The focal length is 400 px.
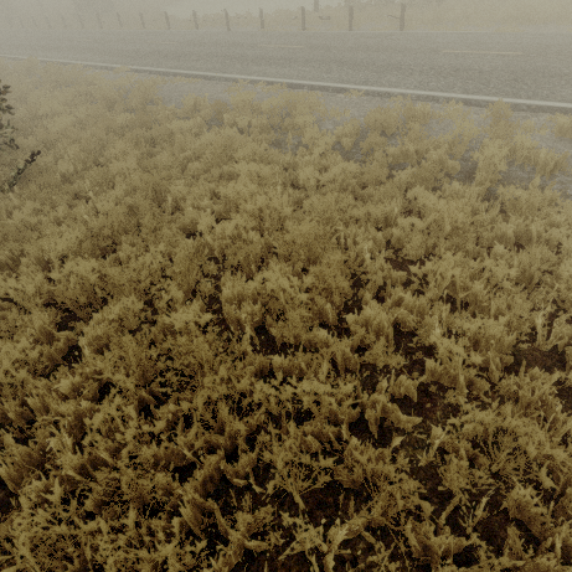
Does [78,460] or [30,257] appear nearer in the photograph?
[78,460]

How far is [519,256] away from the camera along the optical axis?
466 centimetres

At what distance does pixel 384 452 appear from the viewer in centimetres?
333

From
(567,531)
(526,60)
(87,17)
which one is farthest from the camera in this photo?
(87,17)

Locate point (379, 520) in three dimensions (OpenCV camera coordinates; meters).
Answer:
(0.67, 1.70, 3.07)

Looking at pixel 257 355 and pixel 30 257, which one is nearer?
pixel 257 355

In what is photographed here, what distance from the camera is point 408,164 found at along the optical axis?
23.5 ft

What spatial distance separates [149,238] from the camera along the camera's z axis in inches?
217

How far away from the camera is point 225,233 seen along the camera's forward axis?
18.7 feet

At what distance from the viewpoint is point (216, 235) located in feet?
19.0

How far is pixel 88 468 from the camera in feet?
11.4

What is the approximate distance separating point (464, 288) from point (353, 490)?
2.58 metres

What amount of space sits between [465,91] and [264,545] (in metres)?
10.0

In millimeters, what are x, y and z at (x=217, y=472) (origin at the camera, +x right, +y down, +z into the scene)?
(-575, 1536, 3438)

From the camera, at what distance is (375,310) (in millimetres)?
4255

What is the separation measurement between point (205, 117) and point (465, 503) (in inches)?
381

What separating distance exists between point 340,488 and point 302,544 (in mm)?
472

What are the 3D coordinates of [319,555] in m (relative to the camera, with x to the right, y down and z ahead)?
(0.24, 1.95, 3.08)

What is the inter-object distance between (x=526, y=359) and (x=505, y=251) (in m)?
1.45

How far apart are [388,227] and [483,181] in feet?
6.36

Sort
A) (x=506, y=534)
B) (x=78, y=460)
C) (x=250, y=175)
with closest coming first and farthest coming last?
(x=506, y=534)
(x=78, y=460)
(x=250, y=175)

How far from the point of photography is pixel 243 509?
335cm
